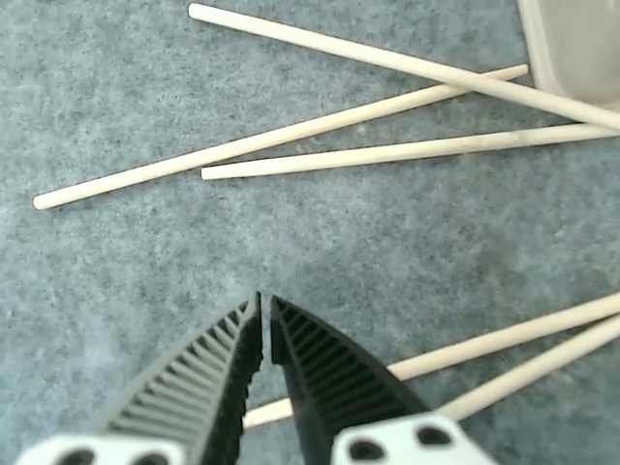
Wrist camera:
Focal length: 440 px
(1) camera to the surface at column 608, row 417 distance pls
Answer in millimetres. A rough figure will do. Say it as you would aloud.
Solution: One hundred forty-five millimetres.
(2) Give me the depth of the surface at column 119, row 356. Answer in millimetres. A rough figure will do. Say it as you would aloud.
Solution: One hundred sixty-one millimetres.
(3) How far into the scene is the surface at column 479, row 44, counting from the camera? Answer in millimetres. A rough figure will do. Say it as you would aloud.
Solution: One hundred sixty-nine millimetres.
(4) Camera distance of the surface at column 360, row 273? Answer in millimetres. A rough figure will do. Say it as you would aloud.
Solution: One hundred fifty-seven millimetres.
